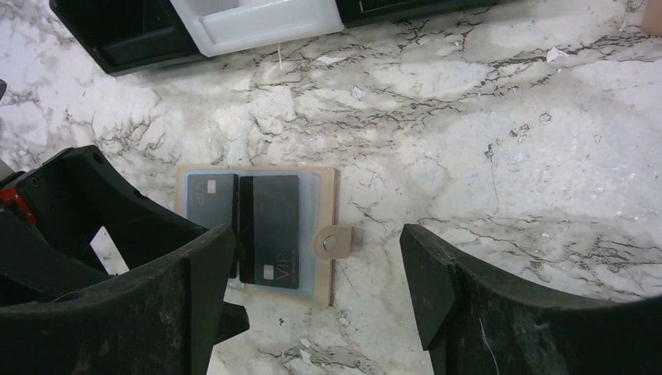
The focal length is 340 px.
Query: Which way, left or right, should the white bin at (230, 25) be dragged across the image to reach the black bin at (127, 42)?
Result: left
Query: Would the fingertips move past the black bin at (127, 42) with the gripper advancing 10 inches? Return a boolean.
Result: true
